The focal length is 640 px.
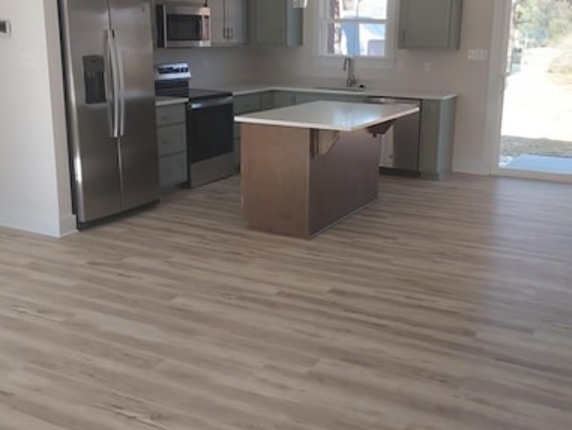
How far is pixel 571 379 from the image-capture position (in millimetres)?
2903

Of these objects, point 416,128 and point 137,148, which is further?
point 416,128

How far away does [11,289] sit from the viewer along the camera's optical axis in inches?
155

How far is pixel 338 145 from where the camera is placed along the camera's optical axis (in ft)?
16.6

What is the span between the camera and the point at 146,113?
5312mm

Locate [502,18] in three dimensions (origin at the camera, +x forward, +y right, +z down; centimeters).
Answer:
(671, 234, -212)

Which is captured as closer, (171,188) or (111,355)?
(111,355)

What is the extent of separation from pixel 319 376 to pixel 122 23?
3302 millimetres

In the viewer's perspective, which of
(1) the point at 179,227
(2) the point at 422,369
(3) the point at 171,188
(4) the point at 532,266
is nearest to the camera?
(2) the point at 422,369

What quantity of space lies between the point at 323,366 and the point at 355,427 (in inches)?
19.7

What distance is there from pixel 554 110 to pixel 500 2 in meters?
1.31

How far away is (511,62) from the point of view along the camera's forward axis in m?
6.84

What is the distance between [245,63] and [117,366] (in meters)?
5.62

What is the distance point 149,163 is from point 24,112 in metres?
1.08

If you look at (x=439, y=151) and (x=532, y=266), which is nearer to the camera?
(x=532, y=266)

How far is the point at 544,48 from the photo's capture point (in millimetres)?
6649

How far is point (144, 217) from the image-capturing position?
5438mm

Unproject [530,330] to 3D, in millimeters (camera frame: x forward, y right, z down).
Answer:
(3397, 1318, 616)

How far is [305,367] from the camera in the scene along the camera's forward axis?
3.03 metres

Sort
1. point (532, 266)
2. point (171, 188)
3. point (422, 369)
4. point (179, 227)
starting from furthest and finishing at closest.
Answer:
point (171, 188) → point (179, 227) → point (532, 266) → point (422, 369)

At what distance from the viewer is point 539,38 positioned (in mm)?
6643

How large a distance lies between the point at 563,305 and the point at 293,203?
2.04 m

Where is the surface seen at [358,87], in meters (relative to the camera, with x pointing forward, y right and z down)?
(7.43, 0.85, -1.50)
